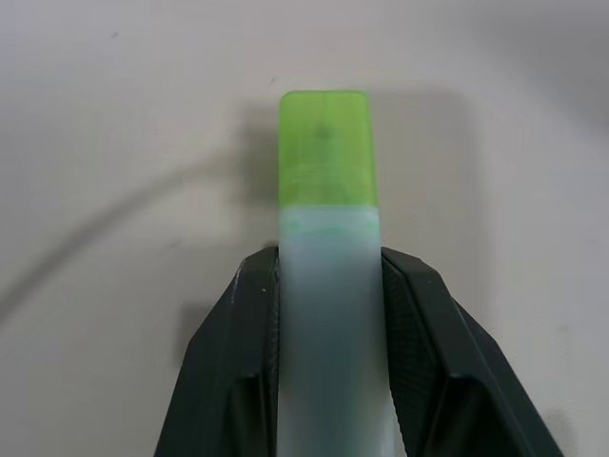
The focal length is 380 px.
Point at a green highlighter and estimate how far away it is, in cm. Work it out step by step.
Location: (325, 190)
Edge pixels: (282, 273), (381, 273)
Span in the image = 381 - 282 = 99 px
True span: about 2.3 cm
Distance = focal length * true span / span in the image = 380 * 2.3 / 99 = 8.8 cm
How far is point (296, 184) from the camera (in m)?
0.094
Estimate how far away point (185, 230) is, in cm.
10.8
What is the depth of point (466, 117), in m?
0.118
